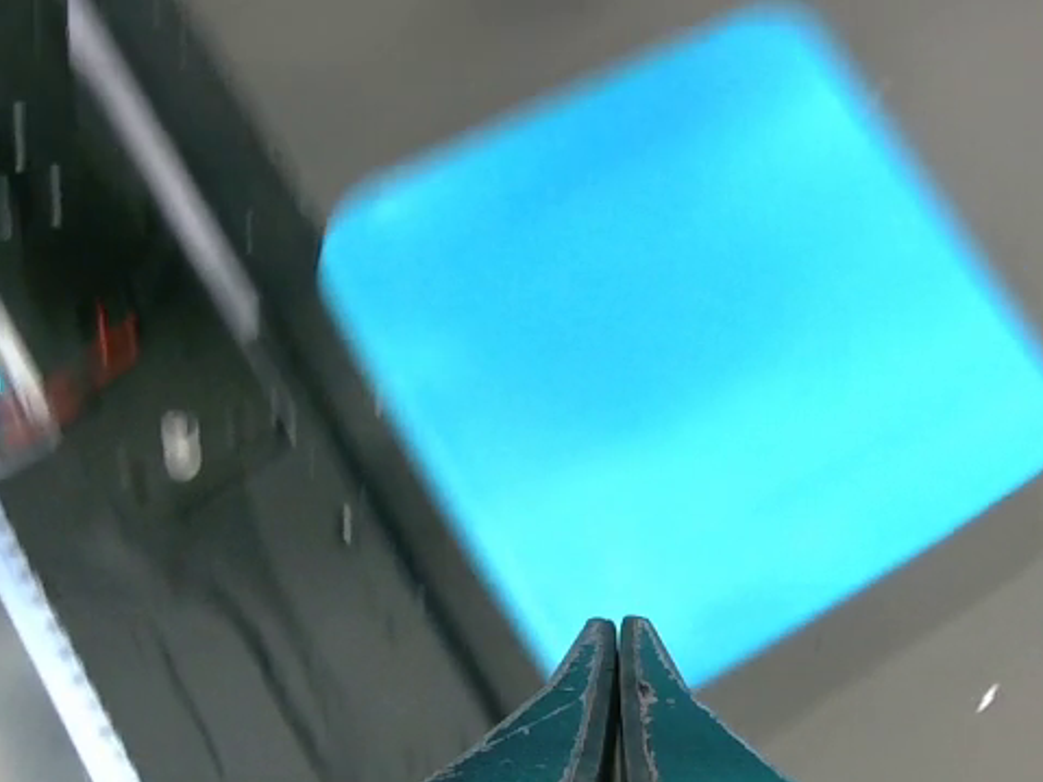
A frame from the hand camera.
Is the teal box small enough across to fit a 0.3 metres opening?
yep
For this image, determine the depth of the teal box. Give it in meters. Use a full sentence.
From the viewpoint of this photo, the teal box is 0.265 metres away.
